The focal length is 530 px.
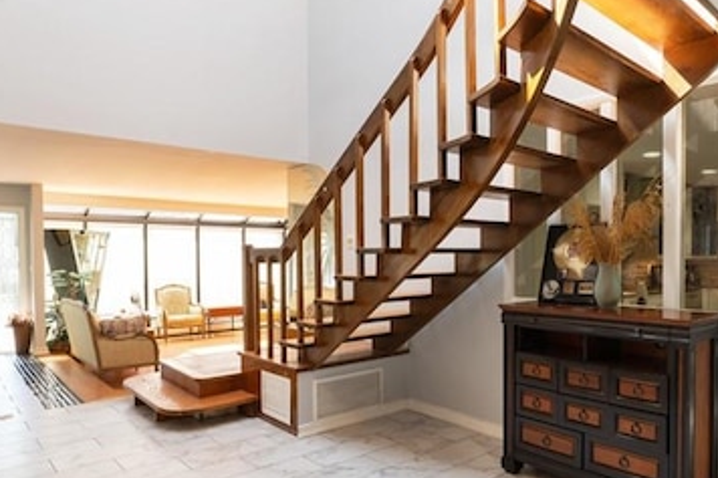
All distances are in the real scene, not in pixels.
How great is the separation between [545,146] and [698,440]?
218 cm

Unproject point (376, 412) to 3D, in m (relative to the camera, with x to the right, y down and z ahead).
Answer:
(0.17, 1.48, 4.49)

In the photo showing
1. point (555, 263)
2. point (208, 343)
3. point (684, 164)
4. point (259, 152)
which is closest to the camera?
point (684, 164)

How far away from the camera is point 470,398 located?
13.3ft

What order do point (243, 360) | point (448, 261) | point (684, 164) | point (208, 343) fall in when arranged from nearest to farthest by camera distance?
1. point (684, 164)
2. point (448, 261)
3. point (243, 360)
4. point (208, 343)

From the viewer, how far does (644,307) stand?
280 centimetres

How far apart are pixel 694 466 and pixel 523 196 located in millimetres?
1713

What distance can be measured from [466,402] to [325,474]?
1301mm

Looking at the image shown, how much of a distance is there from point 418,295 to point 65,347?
6.68m

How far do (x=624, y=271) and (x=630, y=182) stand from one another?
22.1 inches

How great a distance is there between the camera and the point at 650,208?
266 cm

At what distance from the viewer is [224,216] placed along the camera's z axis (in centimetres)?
1149

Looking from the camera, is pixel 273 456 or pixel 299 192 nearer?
pixel 273 456

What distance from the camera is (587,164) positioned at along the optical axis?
283 cm

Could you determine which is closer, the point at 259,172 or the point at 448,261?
the point at 448,261

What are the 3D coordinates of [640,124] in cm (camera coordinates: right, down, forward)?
(146, -60, 254)

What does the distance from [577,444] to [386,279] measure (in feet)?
5.05

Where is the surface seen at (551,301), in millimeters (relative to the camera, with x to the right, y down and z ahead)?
(1198, 388, 3087)

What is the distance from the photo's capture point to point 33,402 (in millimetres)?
5689

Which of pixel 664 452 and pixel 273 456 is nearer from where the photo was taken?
pixel 664 452

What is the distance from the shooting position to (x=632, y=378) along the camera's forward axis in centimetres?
245

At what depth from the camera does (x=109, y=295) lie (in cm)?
1058

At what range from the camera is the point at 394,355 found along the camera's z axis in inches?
182
